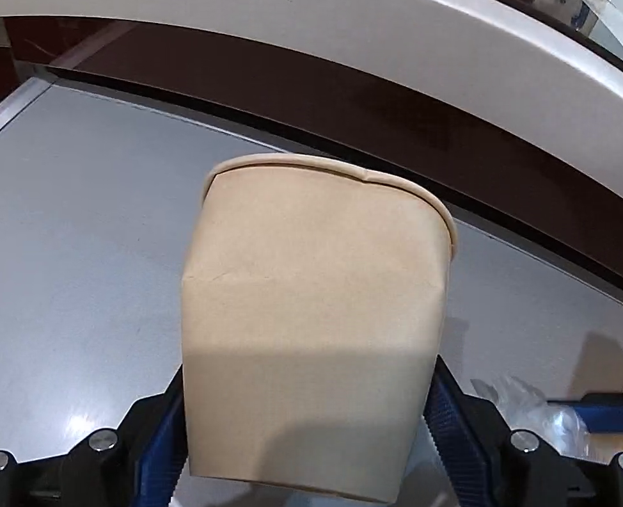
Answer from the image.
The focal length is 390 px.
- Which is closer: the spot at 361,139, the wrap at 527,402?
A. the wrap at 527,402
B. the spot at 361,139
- A
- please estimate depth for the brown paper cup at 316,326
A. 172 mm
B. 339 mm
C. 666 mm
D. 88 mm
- D
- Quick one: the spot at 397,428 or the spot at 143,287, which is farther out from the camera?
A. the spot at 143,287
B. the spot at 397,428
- A
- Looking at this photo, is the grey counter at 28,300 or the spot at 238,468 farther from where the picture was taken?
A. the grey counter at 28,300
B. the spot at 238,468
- A
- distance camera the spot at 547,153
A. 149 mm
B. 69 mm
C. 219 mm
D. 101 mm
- A
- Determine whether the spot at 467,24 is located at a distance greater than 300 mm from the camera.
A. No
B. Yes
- A
